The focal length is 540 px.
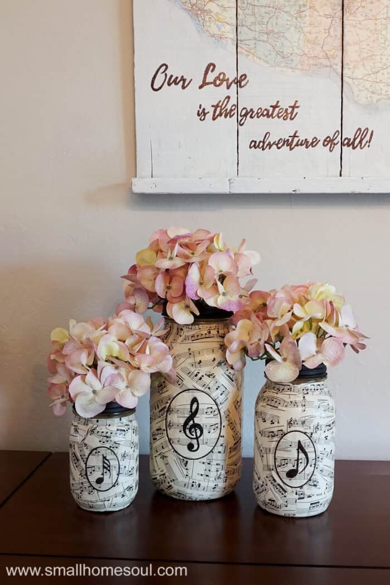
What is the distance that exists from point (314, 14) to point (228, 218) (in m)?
0.38

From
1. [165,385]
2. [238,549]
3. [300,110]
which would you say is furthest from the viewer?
[300,110]

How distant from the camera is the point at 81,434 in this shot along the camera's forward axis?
30.4 inches

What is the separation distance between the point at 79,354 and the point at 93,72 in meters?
0.55

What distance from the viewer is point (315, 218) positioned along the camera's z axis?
100 cm

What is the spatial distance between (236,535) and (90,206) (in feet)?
2.05

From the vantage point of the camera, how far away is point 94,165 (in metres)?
1.02

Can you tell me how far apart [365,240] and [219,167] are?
0.30 m

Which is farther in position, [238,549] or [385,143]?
[385,143]

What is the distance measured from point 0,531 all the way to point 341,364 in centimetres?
63

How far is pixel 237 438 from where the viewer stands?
2.72ft

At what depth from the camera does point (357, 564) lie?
66cm

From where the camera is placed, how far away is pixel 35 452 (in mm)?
1023

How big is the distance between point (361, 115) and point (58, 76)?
557 mm

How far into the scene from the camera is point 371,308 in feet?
3.31

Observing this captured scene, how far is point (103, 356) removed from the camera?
2.49 feet

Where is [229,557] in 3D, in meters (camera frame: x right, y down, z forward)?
(0.04, 0.33, 0.67)

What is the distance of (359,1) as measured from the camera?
0.95m

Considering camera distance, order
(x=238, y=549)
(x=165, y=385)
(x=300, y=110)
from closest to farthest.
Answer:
(x=238, y=549), (x=165, y=385), (x=300, y=110)

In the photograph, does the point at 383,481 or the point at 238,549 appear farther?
the point at 383,481

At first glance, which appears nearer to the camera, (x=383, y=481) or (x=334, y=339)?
(x=334, y=339)

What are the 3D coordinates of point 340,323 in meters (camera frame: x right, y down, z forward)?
(0.20, 0.04, 0.76)

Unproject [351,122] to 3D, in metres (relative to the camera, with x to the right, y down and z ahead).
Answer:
(0.28, -0.30, 0.97)
